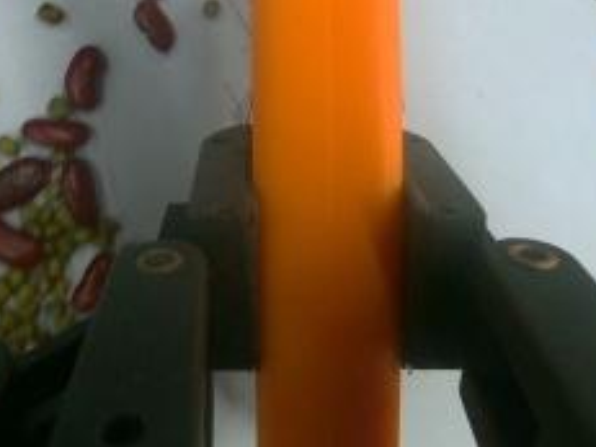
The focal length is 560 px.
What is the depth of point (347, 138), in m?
0.067
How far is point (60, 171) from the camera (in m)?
0.133
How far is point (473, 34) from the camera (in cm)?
20.2
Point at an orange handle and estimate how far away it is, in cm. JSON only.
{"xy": [326, 27], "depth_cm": 6.7}
